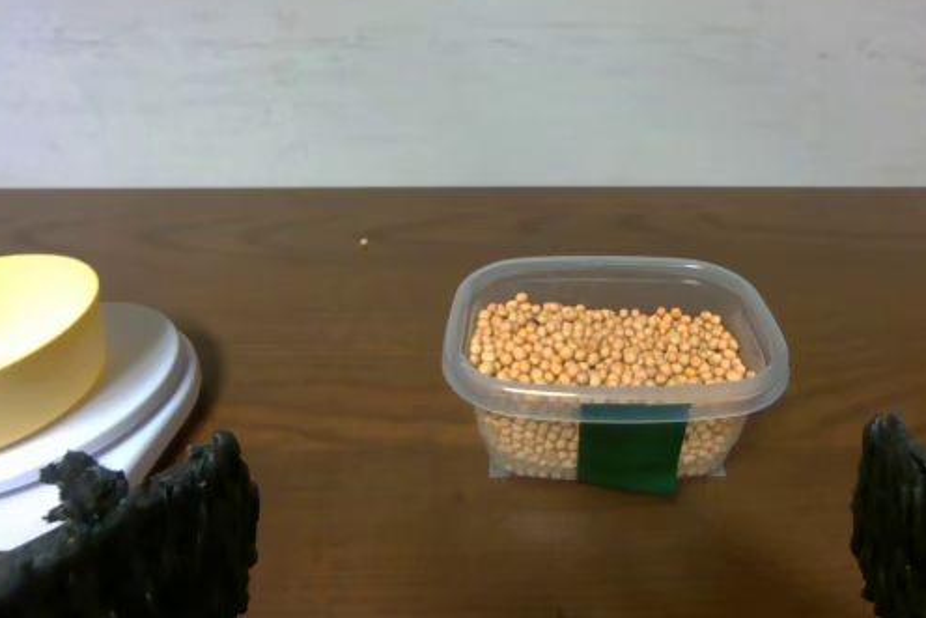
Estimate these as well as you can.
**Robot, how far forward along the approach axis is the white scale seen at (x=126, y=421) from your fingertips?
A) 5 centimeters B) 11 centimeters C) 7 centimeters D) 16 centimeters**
D

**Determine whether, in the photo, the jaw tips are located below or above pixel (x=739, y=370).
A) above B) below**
B

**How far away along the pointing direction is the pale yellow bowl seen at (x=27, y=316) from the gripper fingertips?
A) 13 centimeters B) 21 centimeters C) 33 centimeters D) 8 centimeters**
B

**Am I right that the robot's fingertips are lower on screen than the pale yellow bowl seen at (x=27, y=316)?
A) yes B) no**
A

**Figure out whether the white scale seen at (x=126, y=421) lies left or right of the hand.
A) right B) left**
B

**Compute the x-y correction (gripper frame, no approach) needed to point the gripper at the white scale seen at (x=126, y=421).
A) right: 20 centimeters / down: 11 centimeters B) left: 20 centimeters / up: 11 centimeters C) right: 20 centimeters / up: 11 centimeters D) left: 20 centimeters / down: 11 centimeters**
D

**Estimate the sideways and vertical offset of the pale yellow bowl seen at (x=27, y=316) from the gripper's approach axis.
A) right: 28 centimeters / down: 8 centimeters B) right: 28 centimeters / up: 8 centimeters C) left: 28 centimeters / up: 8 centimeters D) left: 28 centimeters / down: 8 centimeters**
D

